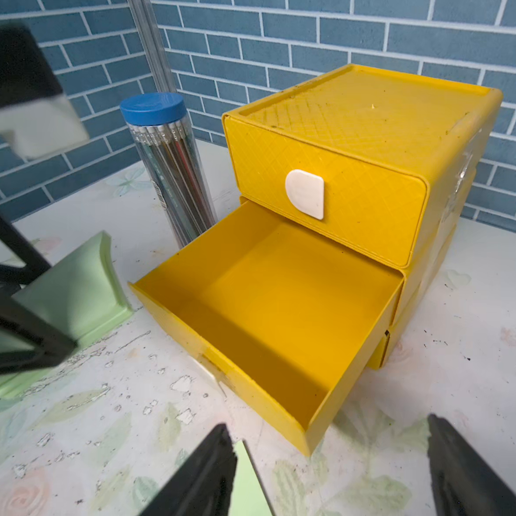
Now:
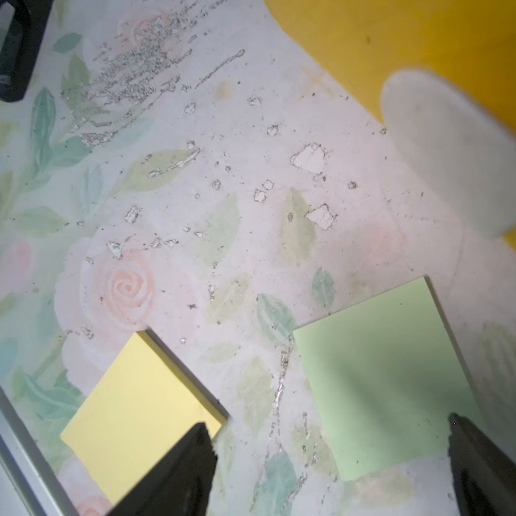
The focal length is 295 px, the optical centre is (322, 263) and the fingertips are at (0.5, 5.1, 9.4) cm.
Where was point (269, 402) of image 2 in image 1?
out of view
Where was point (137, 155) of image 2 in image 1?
[61, 397]
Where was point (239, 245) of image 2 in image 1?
[127, 445]
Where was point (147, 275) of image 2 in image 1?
[44, 485]
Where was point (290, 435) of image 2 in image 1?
out of view
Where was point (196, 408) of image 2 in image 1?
out of view
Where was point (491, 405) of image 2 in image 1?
[281, 512]
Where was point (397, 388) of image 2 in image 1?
out of view
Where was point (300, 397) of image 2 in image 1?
out of view
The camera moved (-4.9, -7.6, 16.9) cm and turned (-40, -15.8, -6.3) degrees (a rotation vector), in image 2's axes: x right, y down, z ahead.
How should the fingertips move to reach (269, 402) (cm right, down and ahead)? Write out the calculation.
Same point in image 1: out of view, so can't triangulate
Depth ~ 16.8 cm
Right of the camera ~ -3.1 cm
Down from the camera ~ 7.4 cm
Offset = (right, down, depth) - fingertips = (-3.1, 7.4, 16.8) - (0.5, 5.1, 9.4) = (-3.6, 2.3, 7.4) cm
Between the fingers? no
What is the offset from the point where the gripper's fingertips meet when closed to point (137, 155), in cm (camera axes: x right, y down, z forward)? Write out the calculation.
Same point in image 1: (61, 397)
Lens distortion: small, but non-square pixels can throw off triangulation
Depth ~ 20.7 cm
Right of the camera ~ -13.0 cm
Down from the camera ~ -7.1 cm
Offset = (right, down, depth) - fingertips = (-13.0, -7.1, 20.7) - (0.5, 5.1, 9.4) = (-13.5, -12.2, 11.3) cm
Between the fingers? no
